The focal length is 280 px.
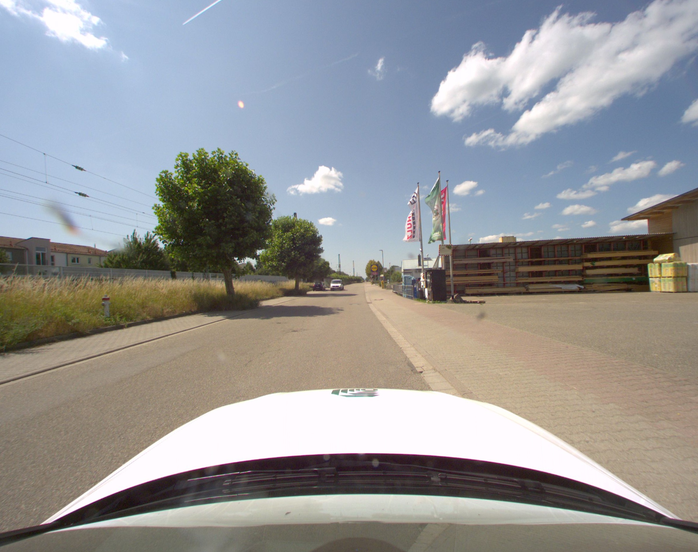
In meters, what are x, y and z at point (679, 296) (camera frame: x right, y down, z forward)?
(25.44, 1.54, 21.67)

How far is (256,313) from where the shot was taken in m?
15.1

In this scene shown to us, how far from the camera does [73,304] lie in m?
9.07

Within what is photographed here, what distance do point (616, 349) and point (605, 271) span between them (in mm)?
34326

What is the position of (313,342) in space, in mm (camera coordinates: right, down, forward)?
(-915, 1685, 7259)

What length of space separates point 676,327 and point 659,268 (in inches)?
1128

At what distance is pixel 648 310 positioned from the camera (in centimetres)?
1122

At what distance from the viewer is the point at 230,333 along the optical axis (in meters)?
8.83

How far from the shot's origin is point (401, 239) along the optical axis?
20435 mm

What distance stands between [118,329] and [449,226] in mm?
18421

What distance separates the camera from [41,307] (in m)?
8.37

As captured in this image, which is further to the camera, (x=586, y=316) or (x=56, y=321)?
(x=586, y=316)

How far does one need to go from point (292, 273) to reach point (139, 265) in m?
23.6

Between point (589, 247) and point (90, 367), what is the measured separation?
41.9m

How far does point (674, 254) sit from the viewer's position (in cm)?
2626

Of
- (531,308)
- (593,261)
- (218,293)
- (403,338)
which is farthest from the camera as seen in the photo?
(593,261)

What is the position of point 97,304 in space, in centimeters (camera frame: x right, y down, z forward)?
(-947, 106, 1072)

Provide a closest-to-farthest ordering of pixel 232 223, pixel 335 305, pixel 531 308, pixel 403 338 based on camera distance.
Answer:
pixel 403 338 < pixel 531 308 < pixel 232 223 < pixel 335 305

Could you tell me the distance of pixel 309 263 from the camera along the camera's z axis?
3615 cm

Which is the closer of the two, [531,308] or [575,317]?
[575,317]

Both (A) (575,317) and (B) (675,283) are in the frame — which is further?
(B) (675,283)

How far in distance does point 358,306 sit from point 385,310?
11.9 feet

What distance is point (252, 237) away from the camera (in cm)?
1541
